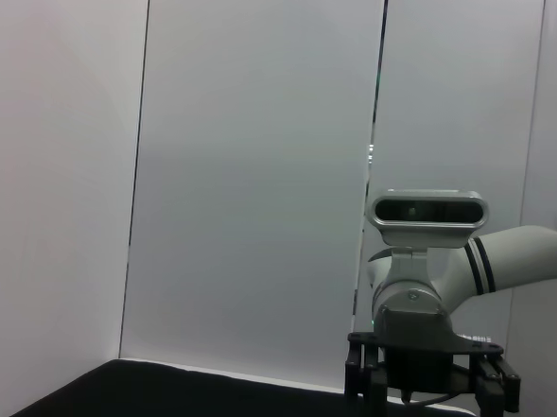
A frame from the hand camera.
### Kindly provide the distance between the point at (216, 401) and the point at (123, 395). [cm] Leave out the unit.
12.9

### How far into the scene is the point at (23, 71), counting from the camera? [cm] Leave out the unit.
65.9

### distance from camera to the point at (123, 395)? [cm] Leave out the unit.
80.9

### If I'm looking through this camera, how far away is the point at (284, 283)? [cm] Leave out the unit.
92.4

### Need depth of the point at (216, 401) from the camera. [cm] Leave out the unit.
81.9

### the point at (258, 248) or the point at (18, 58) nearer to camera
point at (18, 58)

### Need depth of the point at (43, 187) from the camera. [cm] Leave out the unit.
71.5

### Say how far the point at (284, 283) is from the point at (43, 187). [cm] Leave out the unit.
39.2

